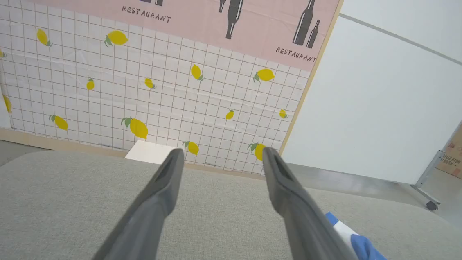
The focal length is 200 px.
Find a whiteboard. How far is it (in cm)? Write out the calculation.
Pixel: (391, 96)
Opposite edges: (359, 174), (412, 45)
Span in pixels = √((412 − 359)² + (174 − 45)²) = 139 px
Real span ≈ 76.8 cm
Distance = focal length × real span ÷ span in pixels = 200 × 76.8 ÷ 139 = 110.5 cm
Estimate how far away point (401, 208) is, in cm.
50.3
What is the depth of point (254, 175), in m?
1.023
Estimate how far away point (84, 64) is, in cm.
77.0
